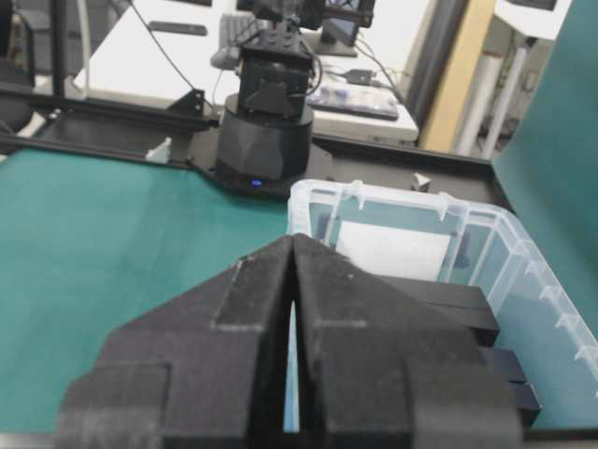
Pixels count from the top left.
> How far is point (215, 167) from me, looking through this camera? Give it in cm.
Approximately 77.6 cm
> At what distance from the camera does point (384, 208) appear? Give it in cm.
Approximately 49.5 cm
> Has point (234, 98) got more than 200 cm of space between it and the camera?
No
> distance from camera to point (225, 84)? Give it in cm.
Approximately 118.9 cm
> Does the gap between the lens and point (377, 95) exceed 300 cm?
No
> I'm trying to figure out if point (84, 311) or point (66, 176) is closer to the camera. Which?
Point (84, 311)
